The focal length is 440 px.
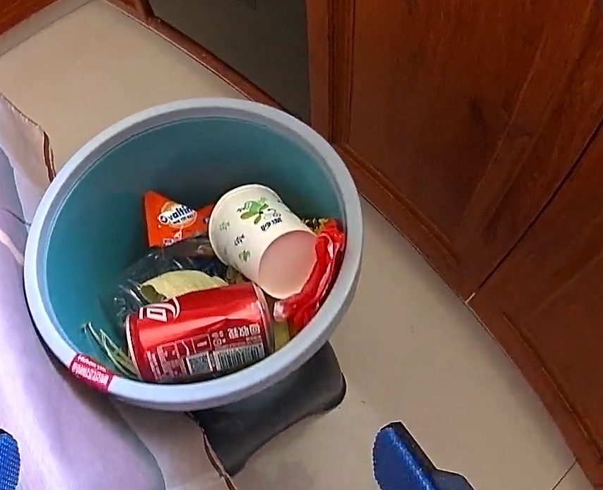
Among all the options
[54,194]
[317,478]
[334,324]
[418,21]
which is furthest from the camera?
[317,478]

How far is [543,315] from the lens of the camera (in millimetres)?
483

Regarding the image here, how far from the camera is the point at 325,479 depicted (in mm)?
581

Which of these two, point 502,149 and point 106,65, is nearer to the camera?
point 502,149

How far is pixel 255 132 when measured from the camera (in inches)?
13.19

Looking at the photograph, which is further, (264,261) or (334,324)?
(264,261)

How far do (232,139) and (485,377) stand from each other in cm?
55.9

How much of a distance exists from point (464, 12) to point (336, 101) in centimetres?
29.5

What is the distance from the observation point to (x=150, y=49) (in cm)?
105.7

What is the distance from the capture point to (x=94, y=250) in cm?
34.3

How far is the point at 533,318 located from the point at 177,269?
0.442 metres

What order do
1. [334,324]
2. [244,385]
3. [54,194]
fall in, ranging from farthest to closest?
[54,194]
[334,324]
[244,385]

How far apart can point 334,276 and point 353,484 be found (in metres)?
0.467

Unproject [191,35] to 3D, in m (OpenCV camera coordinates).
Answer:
(-0.218, -0.480, 0.885)

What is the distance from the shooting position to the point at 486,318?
23.76 inches

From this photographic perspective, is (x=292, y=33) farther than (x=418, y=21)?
Yes

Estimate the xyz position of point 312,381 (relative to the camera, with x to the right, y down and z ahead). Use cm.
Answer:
(1.9, 18.3, 57.3)

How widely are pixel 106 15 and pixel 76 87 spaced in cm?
37.2

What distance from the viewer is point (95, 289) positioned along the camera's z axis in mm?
349

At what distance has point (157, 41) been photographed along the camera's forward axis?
42.30 inches

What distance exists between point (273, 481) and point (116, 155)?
1.661 feet

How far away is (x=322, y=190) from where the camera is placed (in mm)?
320

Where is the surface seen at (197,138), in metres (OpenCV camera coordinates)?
(-0.083, -0.090, 0.351)
